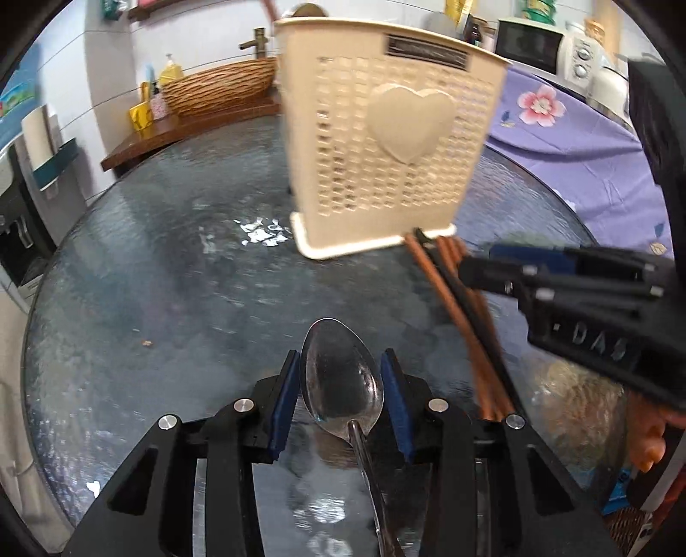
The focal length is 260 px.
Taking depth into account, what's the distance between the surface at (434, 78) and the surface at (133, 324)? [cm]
25.4 centimeters
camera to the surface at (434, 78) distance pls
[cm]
10.1 centimeters
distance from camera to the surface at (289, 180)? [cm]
27.2 centimeters
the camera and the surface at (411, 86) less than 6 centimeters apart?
no
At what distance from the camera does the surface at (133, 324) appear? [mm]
151 millimeters
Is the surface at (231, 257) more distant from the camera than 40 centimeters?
no
